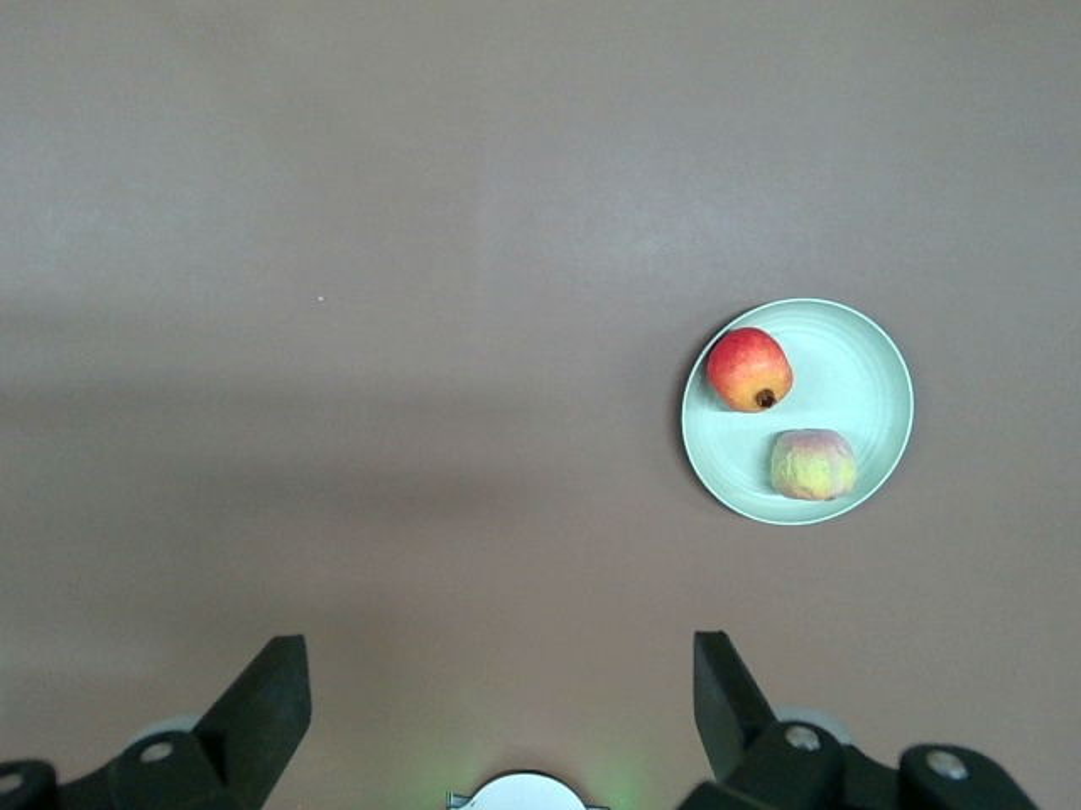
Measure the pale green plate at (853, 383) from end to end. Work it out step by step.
Actual size ≈ 22.3 cm
Endpoints: (683, 411), (912, 411)
Apparent size = 912 - 683 = 229 px
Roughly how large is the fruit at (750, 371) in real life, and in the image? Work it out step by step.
Actual size ≈ 7.9 cm
Endpoints: (725, 334), (773, 405)
Apparent size = √((773 - 725)² + (405 - 334)²) = 86 px
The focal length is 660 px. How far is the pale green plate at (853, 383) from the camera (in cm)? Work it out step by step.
Distance = focal length × actual size / apparent size = 660 × 22.3 / 229 = 64.3 cm
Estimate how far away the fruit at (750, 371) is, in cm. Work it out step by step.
Distance = focal length × actual size / apparent size = 660 × 7.9 / 86 = 60.6 cm
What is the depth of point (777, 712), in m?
0.708
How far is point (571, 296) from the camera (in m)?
0.644
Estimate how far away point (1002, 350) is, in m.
0.635
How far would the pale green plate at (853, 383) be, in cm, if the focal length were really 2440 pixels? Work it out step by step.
Distance = focal length × actual size / apparent size = 2440 × 22.3 / 229 = 237.6 cm
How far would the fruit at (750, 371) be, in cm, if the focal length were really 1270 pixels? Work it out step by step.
Distance = focal length × actual size / apparent size = 1270 × 7.9 / 86 = 116.7 cm
